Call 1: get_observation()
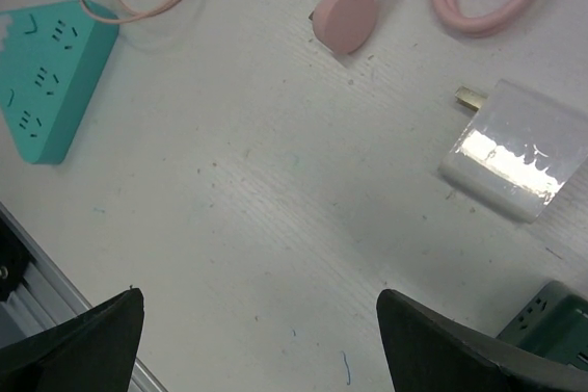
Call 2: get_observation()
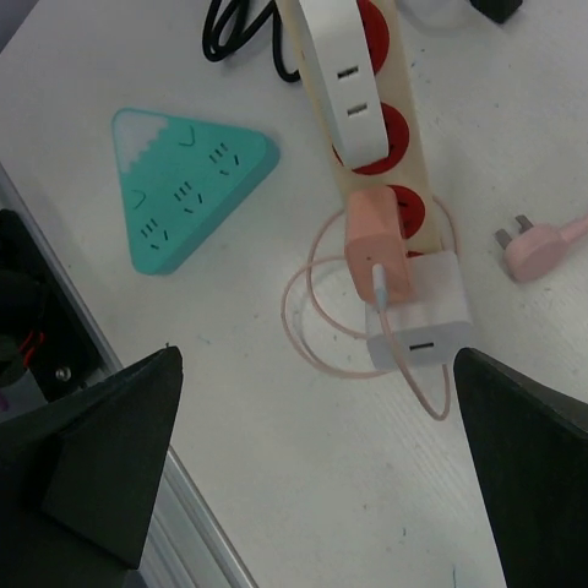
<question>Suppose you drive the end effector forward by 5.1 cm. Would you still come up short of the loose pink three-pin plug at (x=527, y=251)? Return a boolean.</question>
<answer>true</answer>
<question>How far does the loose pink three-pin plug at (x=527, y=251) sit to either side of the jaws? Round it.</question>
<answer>right 12 cm</answer>
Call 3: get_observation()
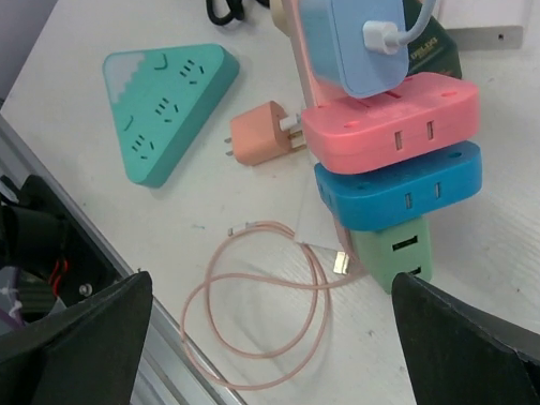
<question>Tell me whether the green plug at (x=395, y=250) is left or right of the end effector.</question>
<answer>right</answer>
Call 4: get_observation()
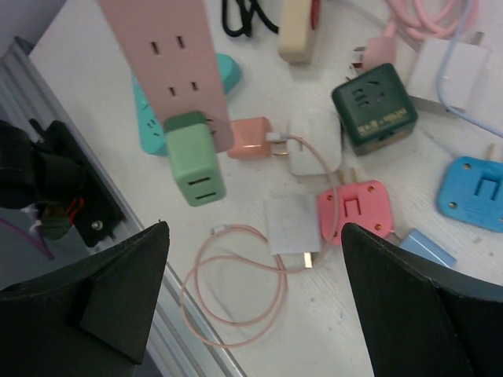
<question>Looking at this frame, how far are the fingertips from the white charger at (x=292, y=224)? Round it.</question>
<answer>about 16 cm</answer>
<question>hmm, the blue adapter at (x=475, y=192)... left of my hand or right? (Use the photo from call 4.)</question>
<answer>right</answer>
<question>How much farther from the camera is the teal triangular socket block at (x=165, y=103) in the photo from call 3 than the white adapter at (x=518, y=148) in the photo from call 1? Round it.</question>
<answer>18 cm</answer>
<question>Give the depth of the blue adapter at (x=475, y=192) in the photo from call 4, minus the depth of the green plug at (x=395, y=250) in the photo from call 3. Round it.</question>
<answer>8 cm</answer>
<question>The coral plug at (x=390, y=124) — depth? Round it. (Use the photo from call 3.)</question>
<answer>about 15 cm</answer>
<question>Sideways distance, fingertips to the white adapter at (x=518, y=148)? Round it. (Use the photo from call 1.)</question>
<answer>right 13 cm</answer>
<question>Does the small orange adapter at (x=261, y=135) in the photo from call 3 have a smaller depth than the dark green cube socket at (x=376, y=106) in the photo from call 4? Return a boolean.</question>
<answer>false</answer>
